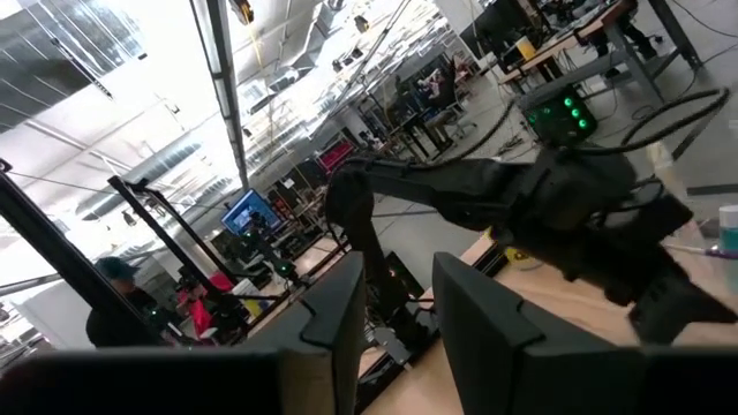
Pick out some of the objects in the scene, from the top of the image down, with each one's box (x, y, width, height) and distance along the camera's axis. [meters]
wooden desk: [499, 0, 129, 84], 3.131 m
computer monitor: [460, 0, 73, 65], 3.768 m
yellow cup: [515, 36, 21, 25], 3.395 m
office chair: [442, 60, 35, 81], 5.332 m
computer monitor: [221, 189, 62, 46], 3.432 m
clear plastic bottle: [720, 205, 18, 89], 0.415 m
wooden desk: [363, 236, 375, 179], 0.644 m

